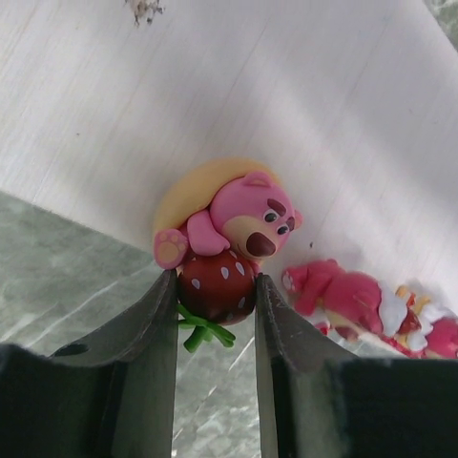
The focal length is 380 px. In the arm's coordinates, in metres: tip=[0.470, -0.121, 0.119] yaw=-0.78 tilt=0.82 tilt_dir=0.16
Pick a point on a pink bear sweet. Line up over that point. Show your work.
Pink bear sweet: at (250, 218)
Where the gripper would land: (183, 251)
Error right in the picture ~ 0.005 m
Error up in the picture ~ 0.025 m
Picture right, in the arm's axes = (cos(yaw), sin(yaw)) = (cos(-0.78), sin(-0.78)) = (0.711, -0.703)
Picture up, in the arm's axes = (-sin(yaw), cos(yaw)) = (0.703, 0.711)
Move = error right * picture right + error up * picture up = 0.005 * (0.711, -0.703) + 0.025 * (0.703, 0.711) = (0.021, 0.014) m
Goal = tip + move = (0.470, -0.121) + (0.021, 0.014) = (0.491, -0.107) m
Length of the move = sqrt(0.021**2 + 0.014**2) = 0.025 m
Lined up to begin with (within 0.02 m)? 0.025 >= 0.02, so no
